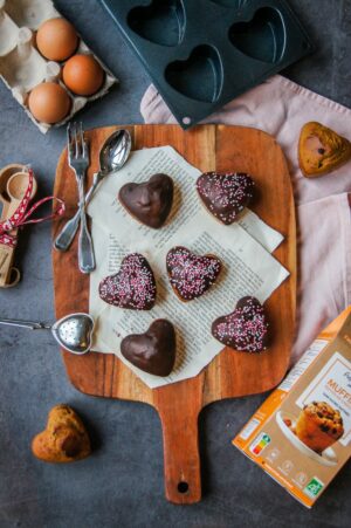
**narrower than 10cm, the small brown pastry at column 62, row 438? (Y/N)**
Y

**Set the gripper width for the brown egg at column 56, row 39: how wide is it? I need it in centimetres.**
roughly 4.6cm

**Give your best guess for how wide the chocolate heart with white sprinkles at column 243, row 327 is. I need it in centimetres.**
roughly 5.7cm

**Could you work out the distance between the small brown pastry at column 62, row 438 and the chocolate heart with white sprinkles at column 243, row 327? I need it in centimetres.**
roughly 23.3cm

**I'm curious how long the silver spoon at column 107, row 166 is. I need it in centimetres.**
roughly 15.2cm

